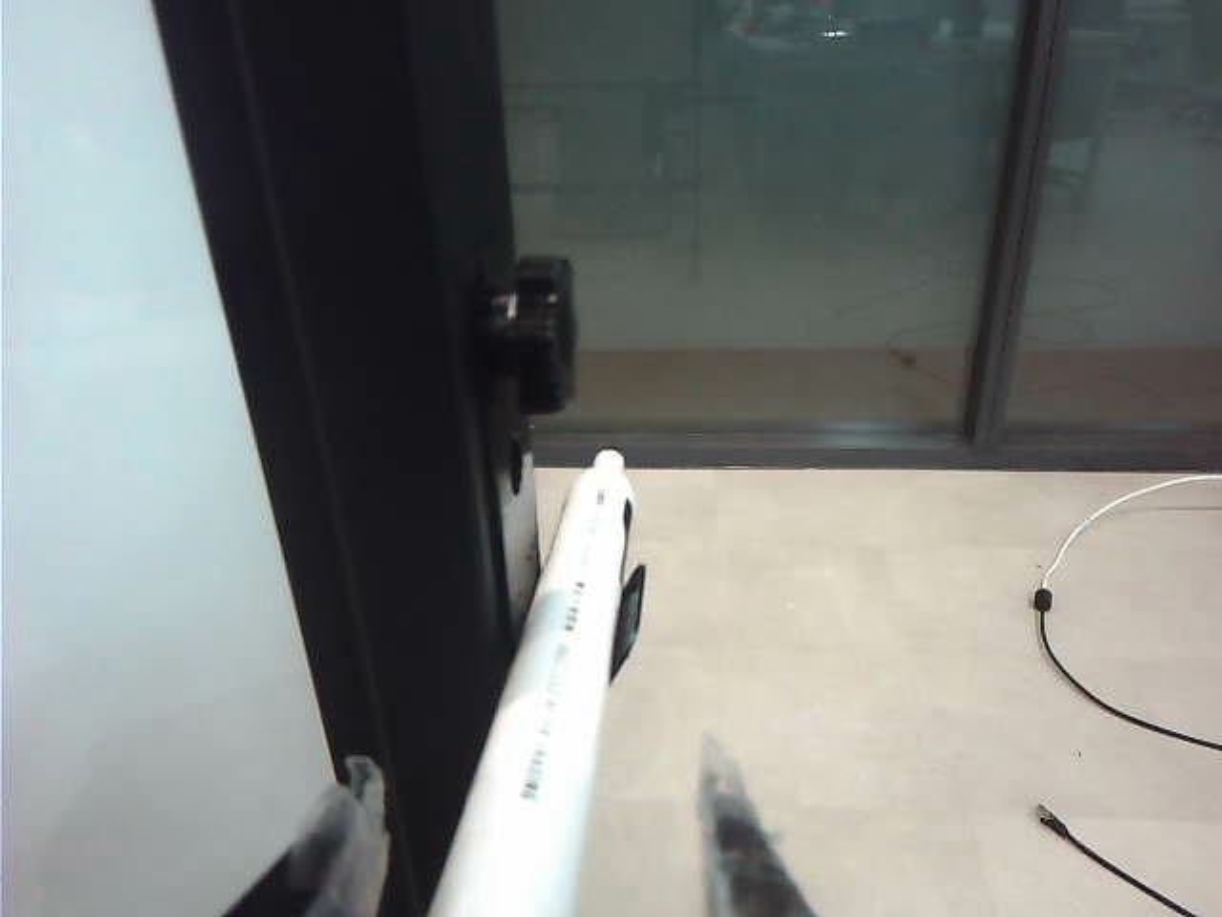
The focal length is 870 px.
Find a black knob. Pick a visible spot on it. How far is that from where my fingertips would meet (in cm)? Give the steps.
Where the fingertips would meet: at (540, 793), depth ≈ 9.6 cm
Black knob: at (531, 329), depth ≈ 11.4 cm
Ahead = object depth - fingertip depth = 11.4 - 9.6 = 1.8 cm
Right of the fingertips ≈ -0.3 cm
Down from the fingertips ≈ -5.4 cm
Distance = √(ahead² + right² + down²) = √(1.8² + (-0.3)² + (-5.4)²) = 5.7 cm
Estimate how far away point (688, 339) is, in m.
1.819
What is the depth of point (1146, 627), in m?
1.426
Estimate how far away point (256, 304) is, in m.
0.112
